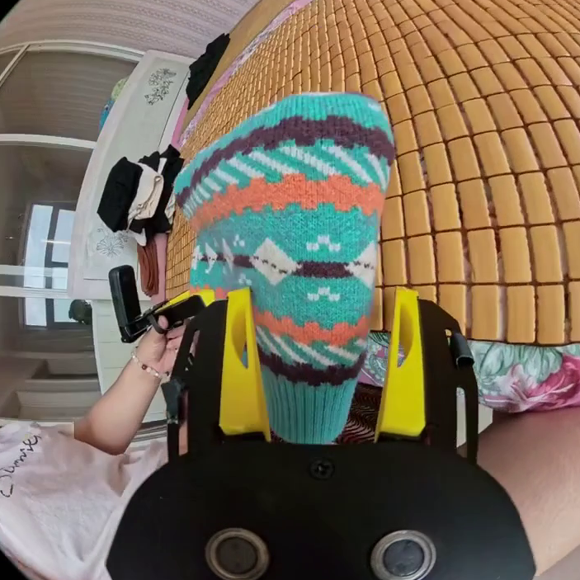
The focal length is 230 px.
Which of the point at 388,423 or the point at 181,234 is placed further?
the point at 181,234

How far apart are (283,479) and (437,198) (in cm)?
21.1

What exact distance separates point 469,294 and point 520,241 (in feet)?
0.191

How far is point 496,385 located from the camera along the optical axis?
0.415 ft

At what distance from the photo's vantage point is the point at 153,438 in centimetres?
141.4

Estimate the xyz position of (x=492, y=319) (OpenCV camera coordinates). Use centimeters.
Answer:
(14.7, 2.3, 12.7)

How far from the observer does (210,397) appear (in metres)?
0.070

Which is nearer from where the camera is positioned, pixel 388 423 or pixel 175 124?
pixel 388 423

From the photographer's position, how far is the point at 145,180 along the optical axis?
2.512ft

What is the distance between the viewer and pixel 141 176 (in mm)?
758

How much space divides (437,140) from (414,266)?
0.401ft

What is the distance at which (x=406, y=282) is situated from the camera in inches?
7.22

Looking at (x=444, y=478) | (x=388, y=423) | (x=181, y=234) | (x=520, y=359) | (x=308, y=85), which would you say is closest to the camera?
(x=444, y=478)

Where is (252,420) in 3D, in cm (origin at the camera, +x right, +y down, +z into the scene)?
(-1.2, 3.9, 6.3)

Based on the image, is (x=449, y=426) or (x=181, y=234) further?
(x=181, y=234)

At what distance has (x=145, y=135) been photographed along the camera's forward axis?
127.1 cm

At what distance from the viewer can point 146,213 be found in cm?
80.9

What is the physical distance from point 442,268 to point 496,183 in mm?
85

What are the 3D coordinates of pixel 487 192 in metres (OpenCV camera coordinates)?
(0.152, -0.077, 0.128)

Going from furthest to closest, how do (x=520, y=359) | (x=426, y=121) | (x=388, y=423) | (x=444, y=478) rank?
(x=426, y=121) > (x=520, y=359) > (x=388, y=423) > (x=444, y=478)

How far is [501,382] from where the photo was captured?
123mm

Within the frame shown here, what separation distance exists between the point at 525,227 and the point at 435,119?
133mm

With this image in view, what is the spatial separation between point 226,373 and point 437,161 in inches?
8.79
